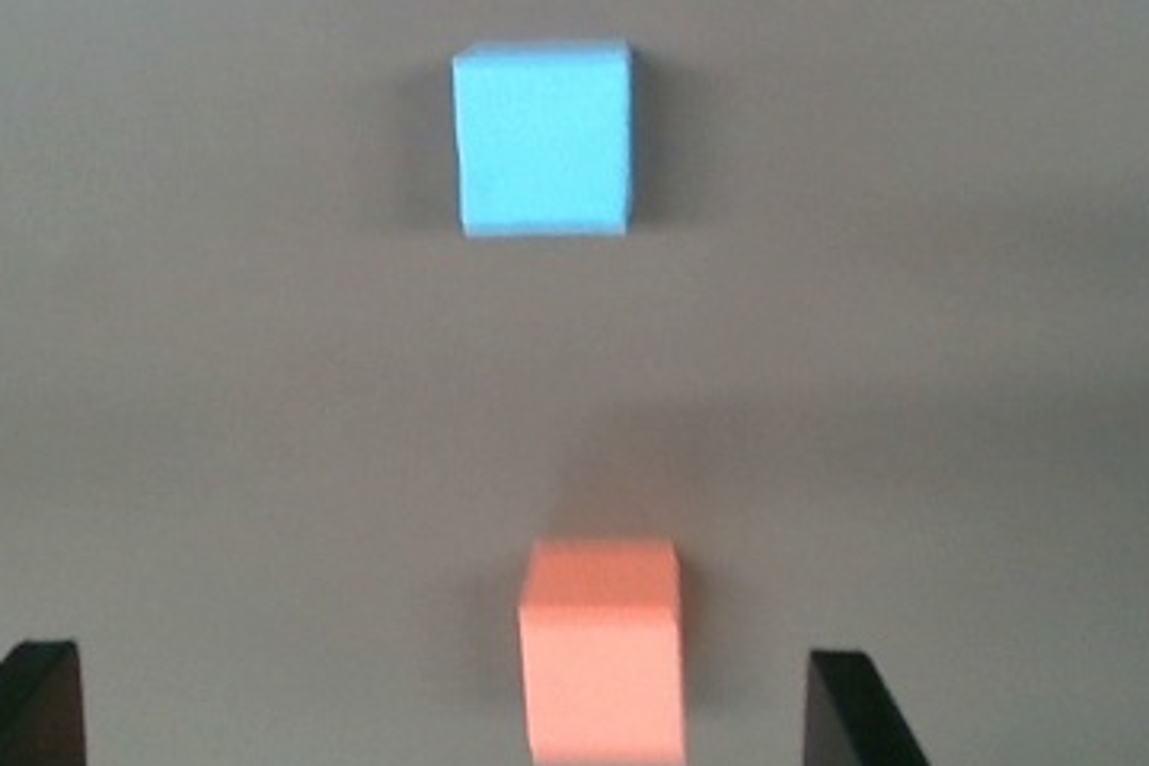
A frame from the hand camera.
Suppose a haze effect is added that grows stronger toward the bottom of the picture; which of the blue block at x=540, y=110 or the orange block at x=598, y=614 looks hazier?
the orange block
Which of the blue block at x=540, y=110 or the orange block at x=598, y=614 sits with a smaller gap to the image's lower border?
the orange block
